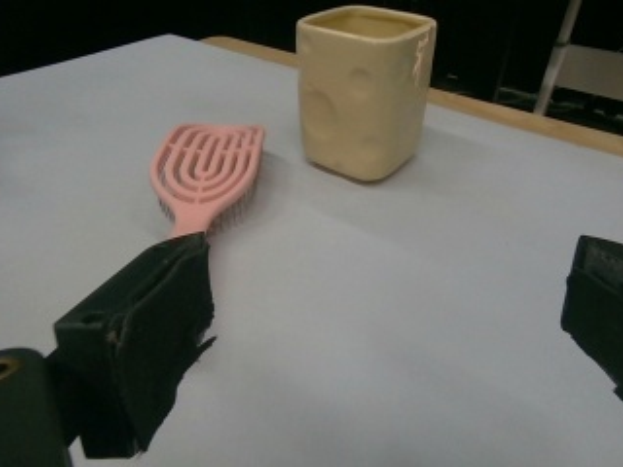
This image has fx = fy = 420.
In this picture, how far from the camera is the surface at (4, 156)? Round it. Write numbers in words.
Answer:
thirty-eight centimetres
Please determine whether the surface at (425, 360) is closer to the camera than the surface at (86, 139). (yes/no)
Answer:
yes
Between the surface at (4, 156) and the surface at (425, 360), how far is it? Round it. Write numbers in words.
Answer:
thirty-eight centimetres
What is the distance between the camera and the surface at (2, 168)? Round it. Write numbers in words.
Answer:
thirty-six centimetres
